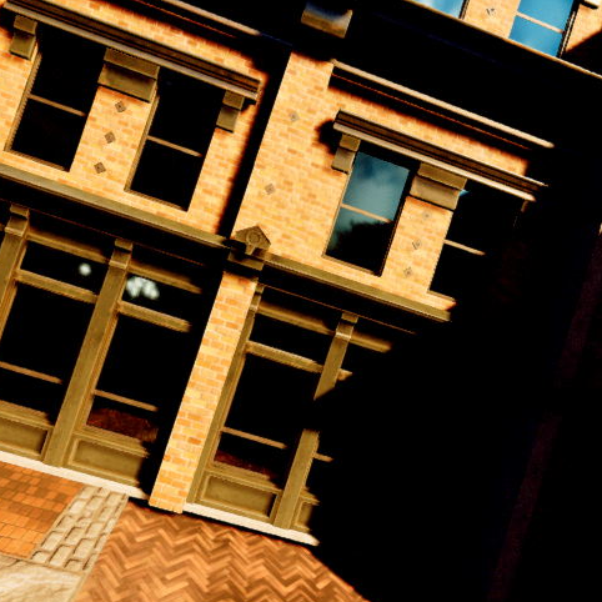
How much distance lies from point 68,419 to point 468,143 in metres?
7.50

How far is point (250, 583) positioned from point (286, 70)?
7.06 metres

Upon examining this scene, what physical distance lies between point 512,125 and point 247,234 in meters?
4.81

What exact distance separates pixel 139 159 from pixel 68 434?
4.20 metres

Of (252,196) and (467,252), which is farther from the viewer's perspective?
(467,252)

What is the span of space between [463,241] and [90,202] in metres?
5.77

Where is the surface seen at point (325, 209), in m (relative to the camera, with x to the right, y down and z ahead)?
(0.38, -1.47, 6.23)

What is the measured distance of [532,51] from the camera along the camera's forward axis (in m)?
5.79

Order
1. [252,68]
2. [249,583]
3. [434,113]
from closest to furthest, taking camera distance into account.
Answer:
[249,583] < [252,68] < [434,113]

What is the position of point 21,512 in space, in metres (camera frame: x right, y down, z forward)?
(-3.40, 2.56, 4.87)

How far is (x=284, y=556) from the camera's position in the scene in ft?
19.8

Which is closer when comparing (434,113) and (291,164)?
(291,164)

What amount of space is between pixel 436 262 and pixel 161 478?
5.36 m

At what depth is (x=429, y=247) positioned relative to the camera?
651cm

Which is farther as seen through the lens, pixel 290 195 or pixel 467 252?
pixel 467 252

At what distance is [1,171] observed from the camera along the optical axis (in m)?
5.12

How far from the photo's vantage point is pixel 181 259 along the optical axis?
5842mm

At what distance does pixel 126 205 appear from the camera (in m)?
5.57

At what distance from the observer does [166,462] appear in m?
5.83

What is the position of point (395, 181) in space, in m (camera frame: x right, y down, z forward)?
(1.53, -1.97, 6.48)

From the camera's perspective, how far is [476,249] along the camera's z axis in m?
6.74

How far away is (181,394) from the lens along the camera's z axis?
19.5 feet

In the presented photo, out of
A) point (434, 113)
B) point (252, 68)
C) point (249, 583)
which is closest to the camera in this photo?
point (249, 583)
